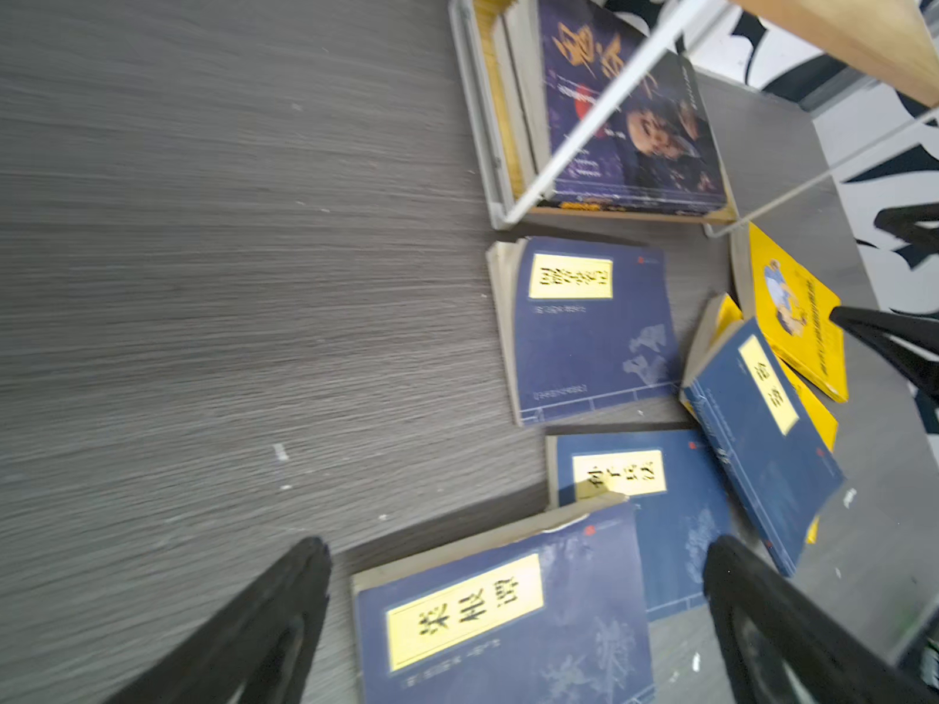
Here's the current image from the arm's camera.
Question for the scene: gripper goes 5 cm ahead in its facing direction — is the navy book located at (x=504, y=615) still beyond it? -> Yes.
